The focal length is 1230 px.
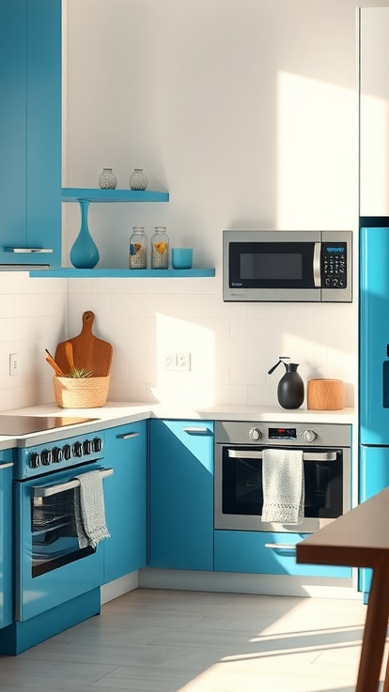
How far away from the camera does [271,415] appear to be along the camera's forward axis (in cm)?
622

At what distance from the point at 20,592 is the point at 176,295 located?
89.2 inches

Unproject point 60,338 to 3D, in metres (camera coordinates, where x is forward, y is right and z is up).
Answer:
(7.02, -0.77, 0.04)

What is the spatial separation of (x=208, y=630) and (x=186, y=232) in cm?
228

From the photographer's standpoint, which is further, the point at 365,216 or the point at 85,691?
the point at 365,216

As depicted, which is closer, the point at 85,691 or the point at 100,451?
the point at 85,691

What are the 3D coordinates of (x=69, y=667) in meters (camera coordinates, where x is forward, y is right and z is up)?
(5.07, -0.52, -1.33)

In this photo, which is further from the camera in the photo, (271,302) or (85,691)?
(271,302)

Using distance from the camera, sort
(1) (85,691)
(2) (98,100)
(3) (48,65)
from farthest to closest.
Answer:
1. (2) (98,100)
2. (3) (48,65)
3. (1) (85,691)

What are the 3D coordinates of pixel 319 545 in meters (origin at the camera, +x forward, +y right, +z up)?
(2.73, 0.28, -0.44)

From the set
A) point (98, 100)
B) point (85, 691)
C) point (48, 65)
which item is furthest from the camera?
point (98, 100)

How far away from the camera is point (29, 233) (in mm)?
5584

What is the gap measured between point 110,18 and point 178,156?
88 centimetres

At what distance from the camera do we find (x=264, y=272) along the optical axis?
6.62 meters

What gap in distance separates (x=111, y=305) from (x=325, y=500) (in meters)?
1.72

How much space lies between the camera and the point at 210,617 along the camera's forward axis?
233 inches

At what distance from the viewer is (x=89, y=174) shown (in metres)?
7.00

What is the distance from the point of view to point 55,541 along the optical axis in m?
5.46

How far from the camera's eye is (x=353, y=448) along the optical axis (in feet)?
20.0

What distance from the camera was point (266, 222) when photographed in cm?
670

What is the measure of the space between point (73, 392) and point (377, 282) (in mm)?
1719

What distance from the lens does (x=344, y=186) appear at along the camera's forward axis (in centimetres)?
661

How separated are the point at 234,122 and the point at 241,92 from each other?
0.17 meters
